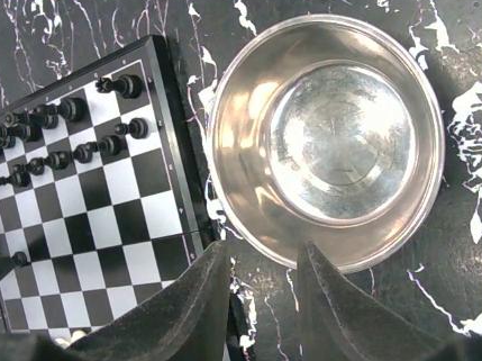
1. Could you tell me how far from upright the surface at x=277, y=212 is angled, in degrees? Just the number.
28
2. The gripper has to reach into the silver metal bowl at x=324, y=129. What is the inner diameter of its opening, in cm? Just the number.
13
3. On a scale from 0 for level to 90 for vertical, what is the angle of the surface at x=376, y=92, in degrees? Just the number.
3
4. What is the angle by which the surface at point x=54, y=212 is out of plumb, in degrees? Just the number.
90
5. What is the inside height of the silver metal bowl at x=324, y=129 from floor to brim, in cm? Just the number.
4
